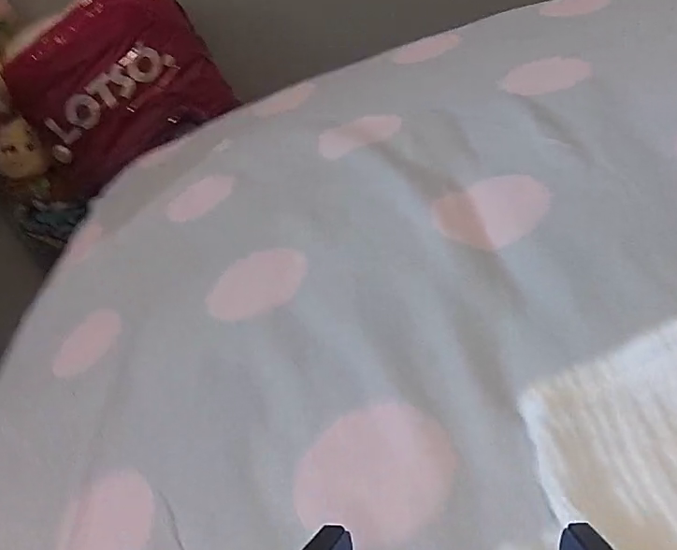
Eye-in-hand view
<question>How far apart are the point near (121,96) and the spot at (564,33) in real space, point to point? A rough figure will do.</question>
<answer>around 983 mm</answer>
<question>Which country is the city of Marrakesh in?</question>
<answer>Marrakesh is in Morocco.</answer>
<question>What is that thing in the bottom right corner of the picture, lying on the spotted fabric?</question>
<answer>It is a piece of cream-white fabric with a ribbed or crinkled texture.</answer>
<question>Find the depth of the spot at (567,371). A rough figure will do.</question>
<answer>around 275 mm</answer>
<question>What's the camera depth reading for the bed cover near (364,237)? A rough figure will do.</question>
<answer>around 423 mm</answer>
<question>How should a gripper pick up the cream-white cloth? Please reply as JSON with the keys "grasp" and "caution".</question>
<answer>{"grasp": "pinch a corner or a raised fold of the cloth and lift slowly", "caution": "avoid pinching the spotted fabric underneath"}</answer>
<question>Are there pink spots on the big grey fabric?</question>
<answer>Yes, there are.</answer>
